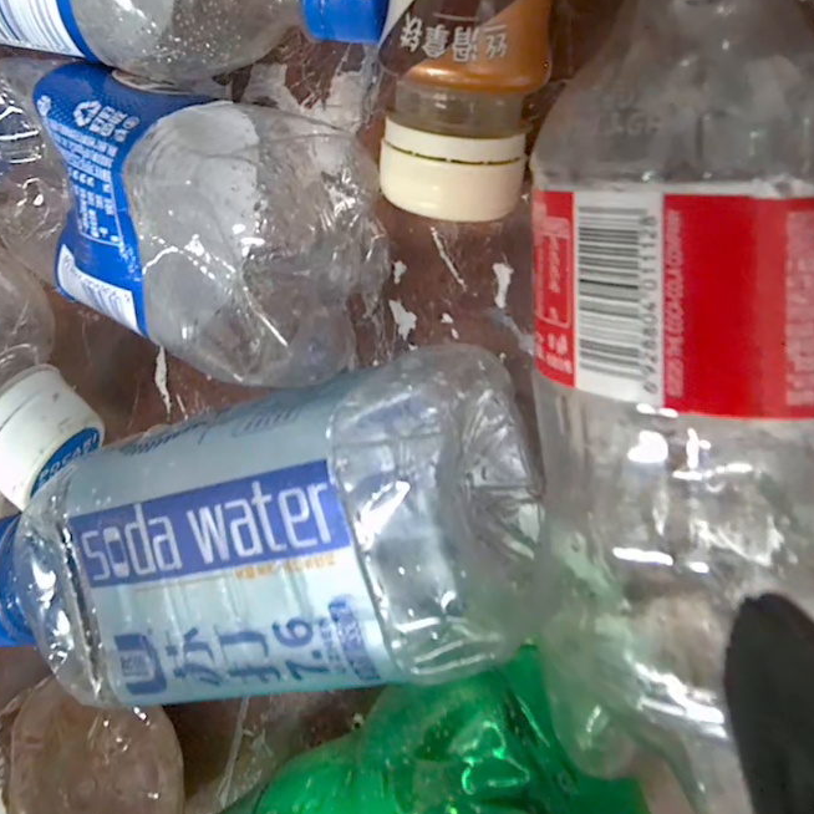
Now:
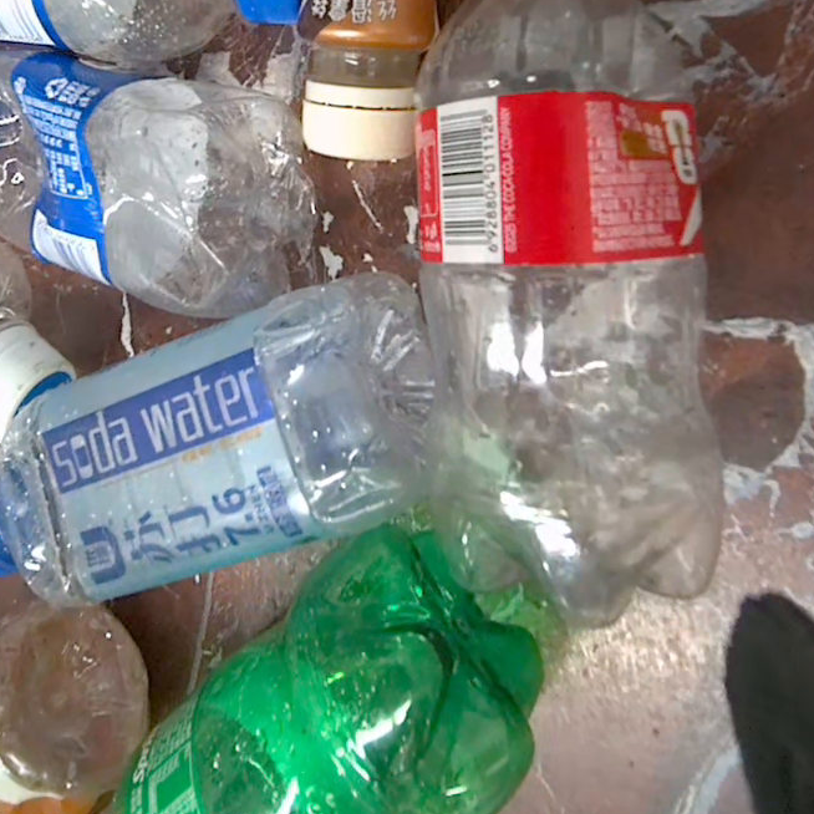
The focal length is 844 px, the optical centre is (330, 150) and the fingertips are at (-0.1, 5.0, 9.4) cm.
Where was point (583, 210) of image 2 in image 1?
[775, 351]
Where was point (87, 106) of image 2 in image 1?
[124, 141]
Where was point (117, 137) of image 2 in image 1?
[161, 184]
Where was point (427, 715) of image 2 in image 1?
out of view
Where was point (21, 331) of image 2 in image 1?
[44, 379]
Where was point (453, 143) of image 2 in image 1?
[596, 244]
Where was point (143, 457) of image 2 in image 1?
[190, 565]
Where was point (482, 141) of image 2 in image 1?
[639, 248]
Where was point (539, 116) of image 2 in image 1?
[720, 226]
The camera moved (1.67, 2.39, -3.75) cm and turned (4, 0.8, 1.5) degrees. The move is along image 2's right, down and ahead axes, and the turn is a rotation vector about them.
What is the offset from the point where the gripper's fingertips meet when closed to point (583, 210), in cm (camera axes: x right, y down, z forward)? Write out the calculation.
In image 1: (775, 351)
Lens distortion: small
Corrected for the turn = (775, 351) rotated by (-4, -0.8, -1.5) degrees = (774, 401)
Shift in x = 774 - 583 = 191 px
Pixels from centre = 774 - 330 = 444 px
Depth = (focal length × move right - pixels from centre × move ahead) / shift = (844 × 1.67 - 444 × (-3.75)) / 191 = (1409.48 - (-1665)) / 191 = 3074.48 / 191 = 16.1 cm
Right of the camera = (x - centre x) × depth / focal length = (583 - 330) × 16.1 / 844 = 4.8 cm
Down from the camera = (y - centre y) × depth / focal length = (210 - 150) × 16.1 / 844 = 1.1 cm
Offset = (right, down, depth) - fingertips = (4.8, 1.1, 16.1) - (-0.1, 5.0, 9.4) = (4.9, -3.9, 6.7) cm
Between the fingers? no
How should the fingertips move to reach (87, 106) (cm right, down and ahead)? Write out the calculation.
In image 1: (124, 141)
Lens distortion: small
Corrected for the turn = (124, 141) rotated by (-4, -0.8, -1.5) degrees = (112, 206)
Shift in y = 206 - 106 = 100 px
Pixels from centre = 206 - 150 = 56 px
Depth = (focal length × move down - pixels from centre × move ahead) / shift = (844 × 2.39 - 56 × (-3.75)) / 100 = (2017.16 - (-210)) / 100 = 2227.16 / 100 = 22.3 cm
Right of the camera = (x - centre x) × depth / focal length = (87 - 330) × 22.3 / 844 = -6.4 cm
Down from the camera = (y - centre y) × depth / focal length = (106 - 150) × 22.3 / 844 = -1.2 cm
Offset = (right, down, depth) - fingertips = (-6.4, -1.2, 22.3) - (-0.1, 5.0, 9.4) = (-6.3, -6.2, 12.9) cm
Between the fingers? no
